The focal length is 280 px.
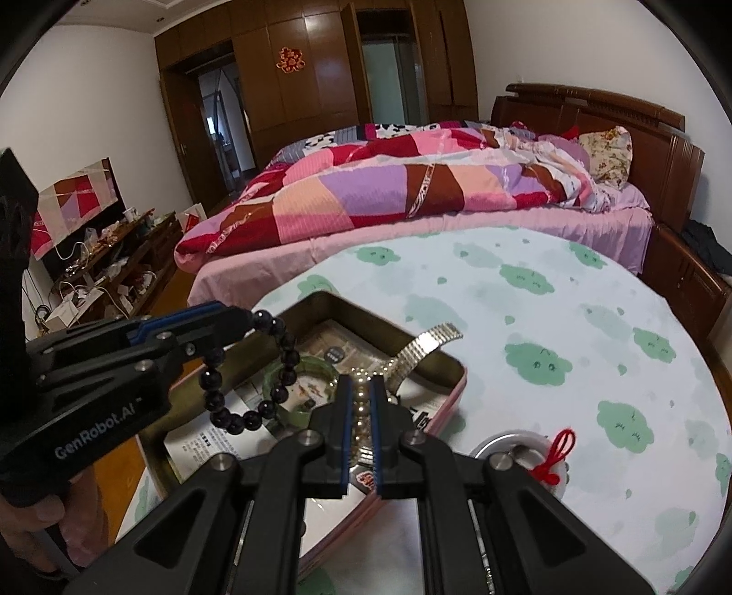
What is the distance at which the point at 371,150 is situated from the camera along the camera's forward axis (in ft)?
3.068

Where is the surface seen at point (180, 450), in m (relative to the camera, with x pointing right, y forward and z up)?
(-0.139, 0.168, -0.108)

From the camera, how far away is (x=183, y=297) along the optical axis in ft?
5.040

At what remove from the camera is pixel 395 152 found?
0.927 m

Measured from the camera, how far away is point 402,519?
13.8 cm

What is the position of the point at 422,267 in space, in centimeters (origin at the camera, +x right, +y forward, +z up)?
(7.8, 32.8, 5.4)

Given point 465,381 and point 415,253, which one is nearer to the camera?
point 465,381

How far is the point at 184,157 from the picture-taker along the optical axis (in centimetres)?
240.8

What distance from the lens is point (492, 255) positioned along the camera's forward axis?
1.064ft

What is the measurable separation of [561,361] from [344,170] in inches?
32.83

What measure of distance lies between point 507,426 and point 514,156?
117.7 cm

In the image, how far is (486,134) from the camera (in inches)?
42.32

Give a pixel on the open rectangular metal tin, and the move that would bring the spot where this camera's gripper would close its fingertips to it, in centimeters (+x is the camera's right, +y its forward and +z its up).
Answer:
[320, 300], offset (-3.4, 12.3, 4.7)

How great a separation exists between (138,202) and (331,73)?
7.586ft

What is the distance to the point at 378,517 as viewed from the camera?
14.2 centimetres

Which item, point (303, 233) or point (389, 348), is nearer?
point (389, 348)

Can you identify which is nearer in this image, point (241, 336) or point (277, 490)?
point (277, 490)

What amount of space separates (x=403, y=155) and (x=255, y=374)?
97.8cm

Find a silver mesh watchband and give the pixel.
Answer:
(423, 346)
